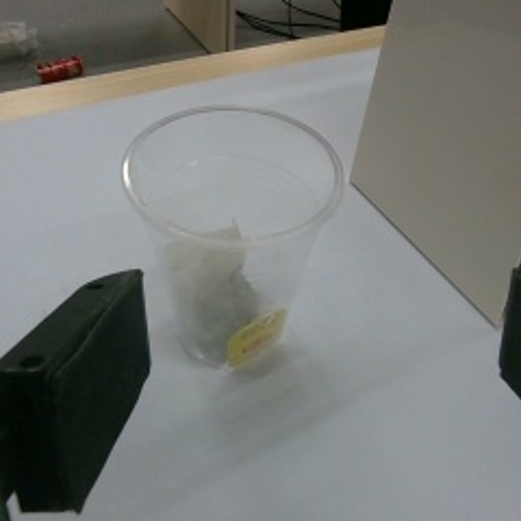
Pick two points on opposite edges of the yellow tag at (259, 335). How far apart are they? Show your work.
Actual span: about 2.6 cm
Edge pixels: (228, 354), (282, 322)
Span in pixels = sqrt((282 - 228)^2 + (354 - 322)^2) = 63 px
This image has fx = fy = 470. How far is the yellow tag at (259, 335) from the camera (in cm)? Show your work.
Depth = focal length * actual span / span in pixels = 470 * 2.6 / 63 = 19.4 cm
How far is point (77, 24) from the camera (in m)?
1.82
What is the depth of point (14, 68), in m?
1.58
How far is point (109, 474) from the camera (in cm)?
17.5
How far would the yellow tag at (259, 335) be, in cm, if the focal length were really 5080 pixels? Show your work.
Depth = focal length * actual span / span in pixels = 5080 * 2.6 / 63 = 209.7 cm
